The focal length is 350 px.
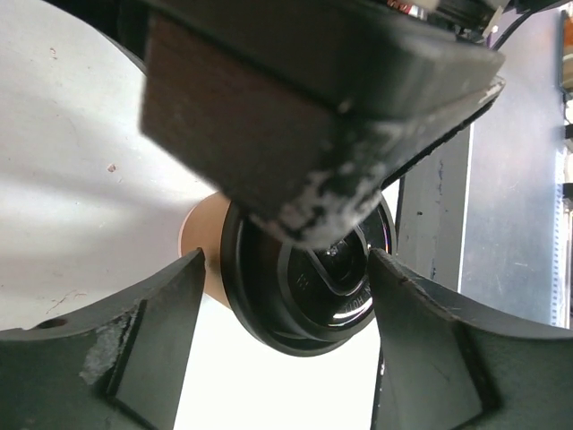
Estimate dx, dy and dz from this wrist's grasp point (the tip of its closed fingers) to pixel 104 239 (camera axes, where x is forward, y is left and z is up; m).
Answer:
(0.033, 0.095, 0.006)

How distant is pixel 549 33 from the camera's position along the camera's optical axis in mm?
632

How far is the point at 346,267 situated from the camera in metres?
0.148

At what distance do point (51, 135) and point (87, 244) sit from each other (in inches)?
2.19

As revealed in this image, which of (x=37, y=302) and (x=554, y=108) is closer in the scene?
(x=37, y=302)

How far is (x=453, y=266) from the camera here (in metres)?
0.388

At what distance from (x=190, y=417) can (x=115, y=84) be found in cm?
19.4

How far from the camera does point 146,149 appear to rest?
19.7 centimetres

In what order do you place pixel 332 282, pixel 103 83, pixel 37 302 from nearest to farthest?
pixel 332 282 < pixel 37 302 < pixel 103 83

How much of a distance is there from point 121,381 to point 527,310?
1.982 feet

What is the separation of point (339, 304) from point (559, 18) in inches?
32.96

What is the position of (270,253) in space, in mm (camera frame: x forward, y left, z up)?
(125, 7, -13)

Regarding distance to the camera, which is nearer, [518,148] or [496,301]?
[496,301]

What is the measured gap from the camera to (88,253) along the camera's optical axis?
177 mm

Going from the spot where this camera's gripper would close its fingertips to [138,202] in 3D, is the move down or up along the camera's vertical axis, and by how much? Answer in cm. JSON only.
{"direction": "up", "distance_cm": 2.6}

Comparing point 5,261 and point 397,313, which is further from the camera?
point 5,261

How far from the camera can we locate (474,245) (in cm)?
42.2

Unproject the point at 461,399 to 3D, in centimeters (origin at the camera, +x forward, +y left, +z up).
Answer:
(7.0, -3.5, -3.7)

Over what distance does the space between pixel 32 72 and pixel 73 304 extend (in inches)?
4.48

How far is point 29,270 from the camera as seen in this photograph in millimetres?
162

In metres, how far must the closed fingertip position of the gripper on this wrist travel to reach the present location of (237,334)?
0.102

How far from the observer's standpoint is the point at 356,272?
0.150 m

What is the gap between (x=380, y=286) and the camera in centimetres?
13.0

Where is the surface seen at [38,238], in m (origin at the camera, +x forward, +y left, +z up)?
(0.165, 0.119, -0.010)

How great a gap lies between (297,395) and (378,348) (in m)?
0.093

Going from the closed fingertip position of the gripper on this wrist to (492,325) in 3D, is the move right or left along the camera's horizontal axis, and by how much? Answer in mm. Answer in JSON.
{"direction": "right", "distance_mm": 43}

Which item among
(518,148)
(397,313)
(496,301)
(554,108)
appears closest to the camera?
(397,313)
